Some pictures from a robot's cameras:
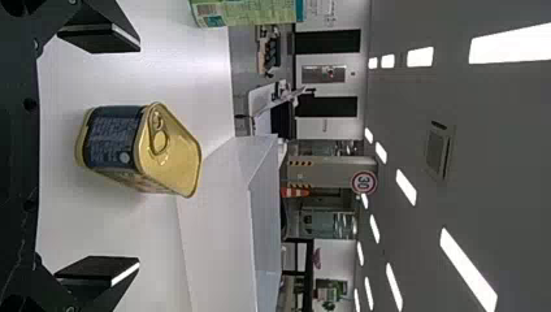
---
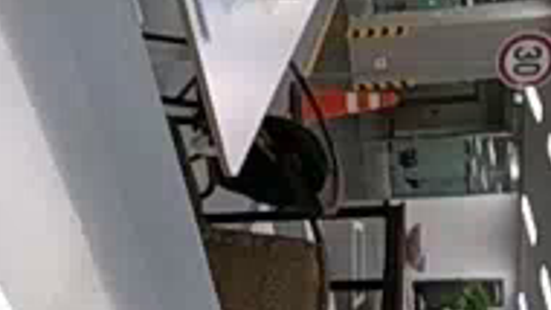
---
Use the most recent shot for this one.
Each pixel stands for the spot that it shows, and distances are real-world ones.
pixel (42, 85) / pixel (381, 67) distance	6.1 m
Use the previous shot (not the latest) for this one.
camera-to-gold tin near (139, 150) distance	0.2 m
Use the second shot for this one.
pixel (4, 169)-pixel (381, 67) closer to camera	pixel (4, 169)
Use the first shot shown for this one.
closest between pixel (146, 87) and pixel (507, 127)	pixel (146, 87)
